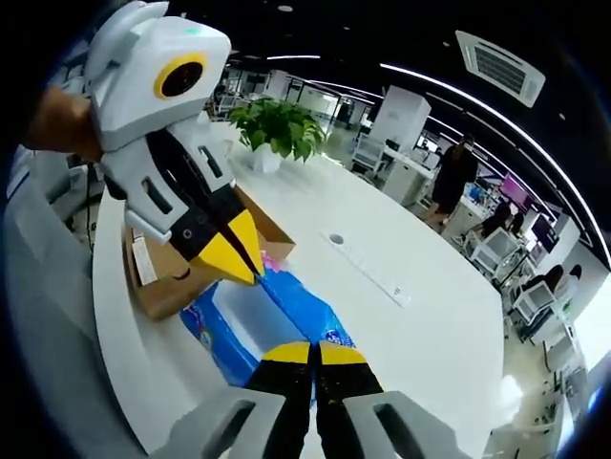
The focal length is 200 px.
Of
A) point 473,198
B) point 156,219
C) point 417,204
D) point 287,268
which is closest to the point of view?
point 156,219

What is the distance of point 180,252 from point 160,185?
0.135ft

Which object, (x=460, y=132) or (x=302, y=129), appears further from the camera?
(x=460, y=132)

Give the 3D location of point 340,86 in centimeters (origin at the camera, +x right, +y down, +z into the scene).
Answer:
(85.2, -512.0, 493.2)

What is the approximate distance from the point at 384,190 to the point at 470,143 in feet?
5.262

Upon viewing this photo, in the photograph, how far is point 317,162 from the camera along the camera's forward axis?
3.502 ft

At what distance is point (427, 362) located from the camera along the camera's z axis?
325 mm

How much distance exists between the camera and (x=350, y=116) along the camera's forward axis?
17.170ft

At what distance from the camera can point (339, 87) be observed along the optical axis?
497.7 centimetres

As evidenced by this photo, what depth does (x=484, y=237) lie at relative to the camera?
1716mm

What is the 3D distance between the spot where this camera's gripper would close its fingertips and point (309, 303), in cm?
2.3

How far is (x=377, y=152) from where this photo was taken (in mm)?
2924

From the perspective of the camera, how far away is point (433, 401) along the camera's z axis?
10.06 inches

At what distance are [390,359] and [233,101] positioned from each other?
625.6 centimetres

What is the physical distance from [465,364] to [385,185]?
10.015ft

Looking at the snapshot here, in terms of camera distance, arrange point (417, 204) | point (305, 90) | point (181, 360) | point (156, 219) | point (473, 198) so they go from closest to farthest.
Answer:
point (156, 219), point (181, 360), point (417, 204), point (473, 198), point (305, 90)

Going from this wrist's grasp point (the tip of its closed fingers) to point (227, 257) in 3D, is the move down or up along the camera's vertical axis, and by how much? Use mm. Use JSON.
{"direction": "up", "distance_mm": 49}

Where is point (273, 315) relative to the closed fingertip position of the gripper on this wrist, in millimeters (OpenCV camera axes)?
(-38, -10, -1)

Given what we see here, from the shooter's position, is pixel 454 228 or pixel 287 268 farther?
pixel 454 228

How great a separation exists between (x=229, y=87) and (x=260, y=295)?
7084 millimetres

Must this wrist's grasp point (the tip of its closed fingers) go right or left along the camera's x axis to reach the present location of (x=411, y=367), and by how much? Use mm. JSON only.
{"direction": "right", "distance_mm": 182}

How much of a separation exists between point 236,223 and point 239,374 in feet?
0.327

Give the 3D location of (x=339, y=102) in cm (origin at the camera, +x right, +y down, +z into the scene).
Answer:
(81.1, -453.7, 516.9)

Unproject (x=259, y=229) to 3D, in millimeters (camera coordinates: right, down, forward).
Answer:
(-127, -41, 457)

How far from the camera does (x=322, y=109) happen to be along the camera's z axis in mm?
5442

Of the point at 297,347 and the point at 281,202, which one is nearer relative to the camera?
the point at 297,347

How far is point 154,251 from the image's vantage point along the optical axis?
1.055ft
